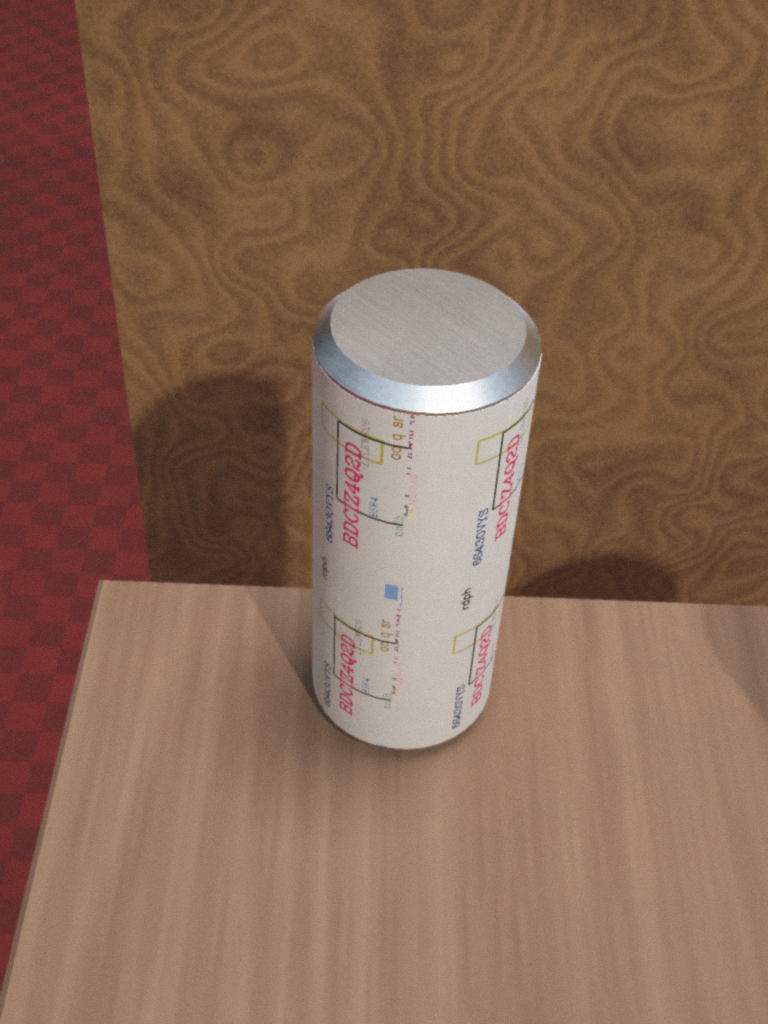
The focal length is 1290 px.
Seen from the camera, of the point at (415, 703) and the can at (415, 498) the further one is the point at (415, 703).
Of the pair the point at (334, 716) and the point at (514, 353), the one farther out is the point at (334, 716).
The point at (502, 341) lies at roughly 0.292 m from the camera.
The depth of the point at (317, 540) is 0.332 m.
